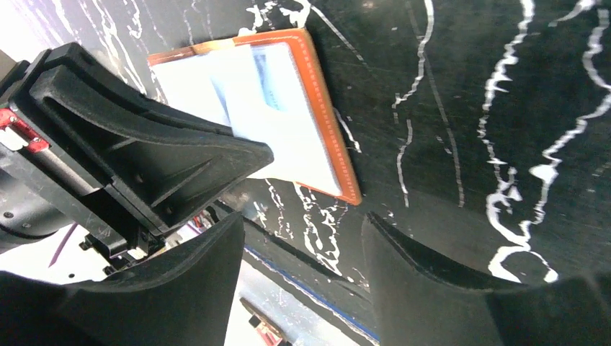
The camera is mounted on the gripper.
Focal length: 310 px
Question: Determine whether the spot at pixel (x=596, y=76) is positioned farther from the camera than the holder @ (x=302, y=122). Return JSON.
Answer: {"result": false}

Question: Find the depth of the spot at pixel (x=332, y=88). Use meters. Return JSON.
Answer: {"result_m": 0.149}

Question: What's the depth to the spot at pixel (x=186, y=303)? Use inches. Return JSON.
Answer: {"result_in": 3.0}

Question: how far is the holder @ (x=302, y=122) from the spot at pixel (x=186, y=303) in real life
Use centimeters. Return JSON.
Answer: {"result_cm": 11.2}

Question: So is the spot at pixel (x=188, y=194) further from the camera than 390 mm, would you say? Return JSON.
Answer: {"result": false}

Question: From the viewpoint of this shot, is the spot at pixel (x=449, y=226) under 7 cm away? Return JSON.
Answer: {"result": false}

